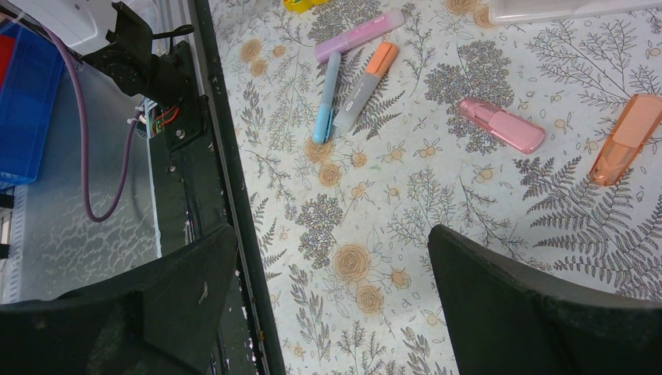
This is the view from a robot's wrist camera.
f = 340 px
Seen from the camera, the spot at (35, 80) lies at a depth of 69.0 cm.
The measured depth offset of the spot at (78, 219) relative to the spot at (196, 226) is 11.8 cm.
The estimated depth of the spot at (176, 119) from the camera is 52.7 cm.
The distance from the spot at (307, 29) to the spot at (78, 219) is 50.4 cm.
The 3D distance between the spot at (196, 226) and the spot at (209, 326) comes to 37.6 cm.
